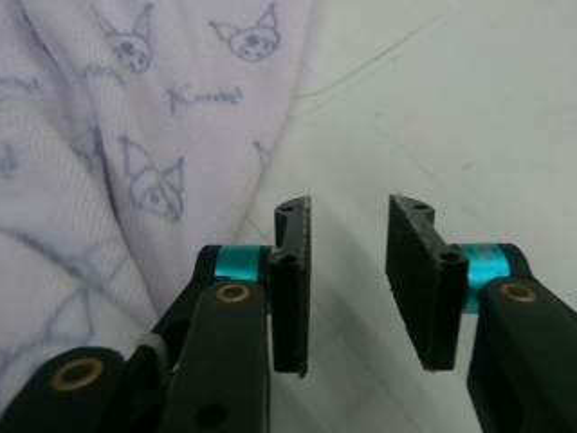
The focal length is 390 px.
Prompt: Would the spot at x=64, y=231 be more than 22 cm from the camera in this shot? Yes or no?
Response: no

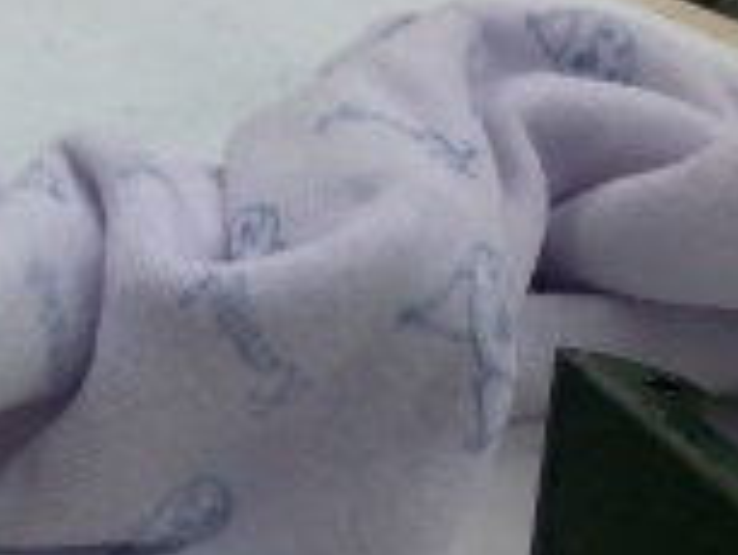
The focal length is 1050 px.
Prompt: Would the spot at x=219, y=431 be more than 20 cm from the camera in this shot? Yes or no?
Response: no

